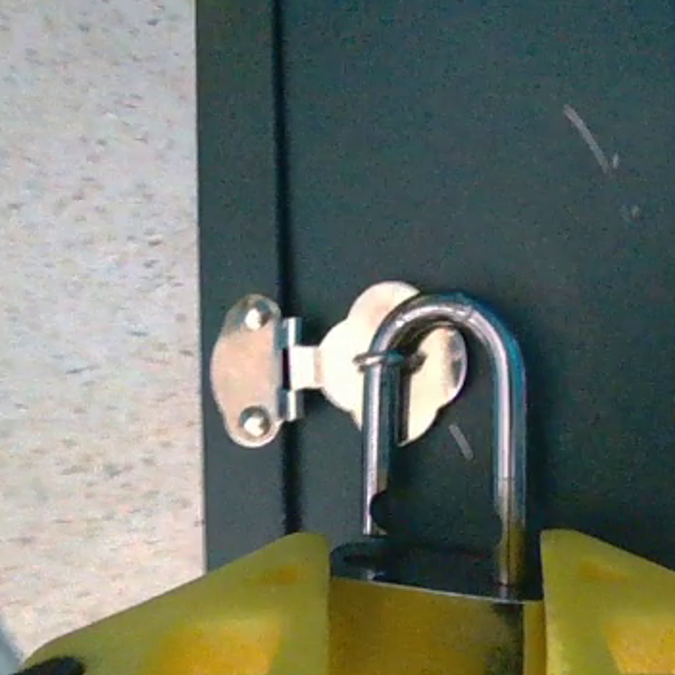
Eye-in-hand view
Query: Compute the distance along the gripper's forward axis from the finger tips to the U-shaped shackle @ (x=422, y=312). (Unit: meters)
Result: Around 0.023 m to go.
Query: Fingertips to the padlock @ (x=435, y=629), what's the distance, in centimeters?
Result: 1.1 cm away.
